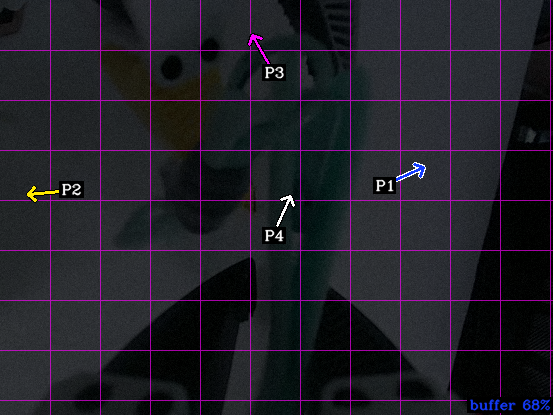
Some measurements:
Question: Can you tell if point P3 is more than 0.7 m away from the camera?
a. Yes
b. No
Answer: b. No

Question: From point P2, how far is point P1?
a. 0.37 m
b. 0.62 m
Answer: a. 0.37 m

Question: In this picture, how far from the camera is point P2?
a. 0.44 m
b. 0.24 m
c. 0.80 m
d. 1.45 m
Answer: b. 0.24 m

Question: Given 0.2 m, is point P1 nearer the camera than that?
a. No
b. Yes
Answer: a. No

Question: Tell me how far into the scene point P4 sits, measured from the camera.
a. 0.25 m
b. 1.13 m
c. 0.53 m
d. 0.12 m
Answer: d. 0.12 m

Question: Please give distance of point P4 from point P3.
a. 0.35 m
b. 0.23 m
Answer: b. 0.23 m

